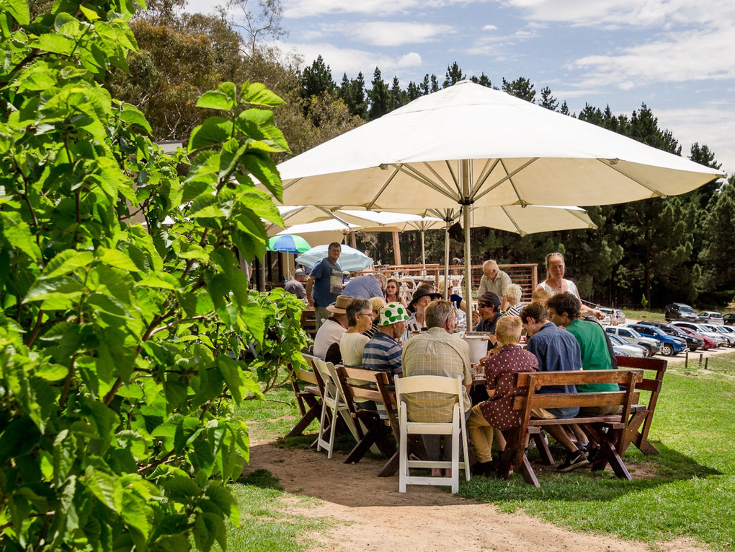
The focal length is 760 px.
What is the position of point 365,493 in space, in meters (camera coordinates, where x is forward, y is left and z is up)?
(5.76, 0.01, -1.66)

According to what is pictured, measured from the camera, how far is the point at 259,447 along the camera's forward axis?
291 inches

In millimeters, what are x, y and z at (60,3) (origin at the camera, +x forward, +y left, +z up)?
(2002, 818, 727)

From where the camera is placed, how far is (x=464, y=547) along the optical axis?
15.0 ft

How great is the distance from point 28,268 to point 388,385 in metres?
5.02

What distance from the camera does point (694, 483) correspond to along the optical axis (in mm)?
6043

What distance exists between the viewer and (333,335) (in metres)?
7.97

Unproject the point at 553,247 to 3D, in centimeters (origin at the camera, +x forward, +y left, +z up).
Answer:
(5656, -1387, 210)

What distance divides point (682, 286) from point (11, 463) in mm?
68359

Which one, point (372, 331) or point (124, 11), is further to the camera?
point (372, 331)

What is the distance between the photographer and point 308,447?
7.39 meters

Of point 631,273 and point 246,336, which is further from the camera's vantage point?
point 631,273

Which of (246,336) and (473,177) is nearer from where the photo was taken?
(246,336)

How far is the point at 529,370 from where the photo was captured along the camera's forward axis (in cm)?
608

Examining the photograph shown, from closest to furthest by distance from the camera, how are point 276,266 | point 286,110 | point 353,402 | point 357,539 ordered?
point 357,539, point 353,402, point 276,266, point 286,110

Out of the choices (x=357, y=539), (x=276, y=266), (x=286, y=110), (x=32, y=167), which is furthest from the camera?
(x=286, y=110)

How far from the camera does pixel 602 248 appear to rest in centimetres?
5879

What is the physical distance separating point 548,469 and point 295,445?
8.11ft

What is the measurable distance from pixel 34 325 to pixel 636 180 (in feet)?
23.3

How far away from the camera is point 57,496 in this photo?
1184 millimetres

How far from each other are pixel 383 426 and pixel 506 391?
1295mm

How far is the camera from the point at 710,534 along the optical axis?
4831 millimetres

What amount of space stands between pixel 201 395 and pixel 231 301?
0.20 m
